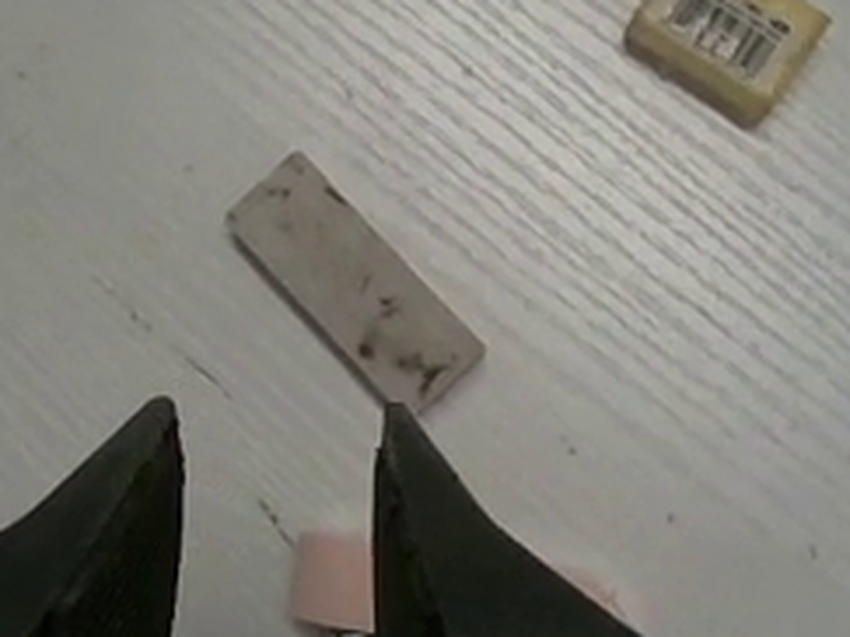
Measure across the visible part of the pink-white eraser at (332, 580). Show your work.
Real size ≈ 1.8 cm
Edge pixels: (332, 533), (332, 628)
Size in the image = 628 - 533 = 95 px
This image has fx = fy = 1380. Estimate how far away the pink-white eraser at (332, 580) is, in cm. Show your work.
Distance from the camera = focal length × real size / size in the image = 1380 × 1.8 / 95 = 26.1 cm
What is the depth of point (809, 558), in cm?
26.0
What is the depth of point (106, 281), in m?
0.279
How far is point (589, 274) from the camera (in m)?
0.270
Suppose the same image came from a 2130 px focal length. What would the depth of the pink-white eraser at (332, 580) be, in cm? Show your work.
Distance from the camera = focal length × real size / size in the image = 2130 × 1.8 / 95 = 40.4 cm
